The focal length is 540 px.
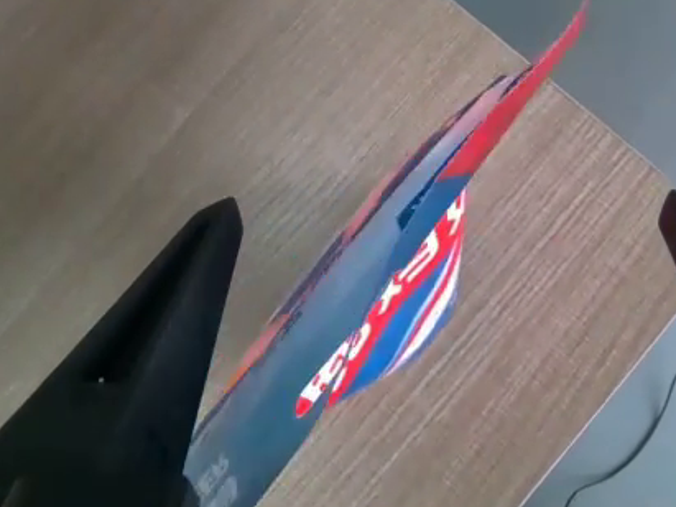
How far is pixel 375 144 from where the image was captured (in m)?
0.29

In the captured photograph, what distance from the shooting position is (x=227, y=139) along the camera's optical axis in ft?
0.97

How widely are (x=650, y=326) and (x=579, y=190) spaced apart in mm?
80

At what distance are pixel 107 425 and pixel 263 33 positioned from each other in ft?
0.87

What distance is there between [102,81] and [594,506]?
109.4 centimetres

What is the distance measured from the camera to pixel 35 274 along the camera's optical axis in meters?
0.30

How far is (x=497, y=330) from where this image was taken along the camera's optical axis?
0.895 feet

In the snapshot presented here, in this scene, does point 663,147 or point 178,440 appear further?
point 663,147

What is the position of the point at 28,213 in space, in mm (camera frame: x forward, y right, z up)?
(305, -162, 22)

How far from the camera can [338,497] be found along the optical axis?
0.28m

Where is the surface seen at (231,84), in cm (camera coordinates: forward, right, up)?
(29.7, -5.7, 9.1)

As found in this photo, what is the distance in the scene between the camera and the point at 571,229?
0.27 meters

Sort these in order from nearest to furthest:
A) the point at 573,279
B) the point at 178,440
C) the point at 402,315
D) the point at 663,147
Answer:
the point at 178,440, the point at 402,315, the point at 573,279, the point at 663,147

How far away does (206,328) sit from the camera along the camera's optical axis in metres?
0.11

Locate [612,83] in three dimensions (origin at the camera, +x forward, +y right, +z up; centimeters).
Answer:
(105.0, 57.3, 35.7)

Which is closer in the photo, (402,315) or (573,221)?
(402,315)

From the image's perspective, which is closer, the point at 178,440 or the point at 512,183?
the point at 178,440

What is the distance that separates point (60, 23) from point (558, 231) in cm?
29.3

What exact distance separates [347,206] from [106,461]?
0.23 m

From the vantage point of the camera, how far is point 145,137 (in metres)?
0.30

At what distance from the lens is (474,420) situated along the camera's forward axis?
0.894 ft

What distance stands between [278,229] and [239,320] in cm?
5.1

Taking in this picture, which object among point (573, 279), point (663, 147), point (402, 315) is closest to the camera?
point (402, 315)
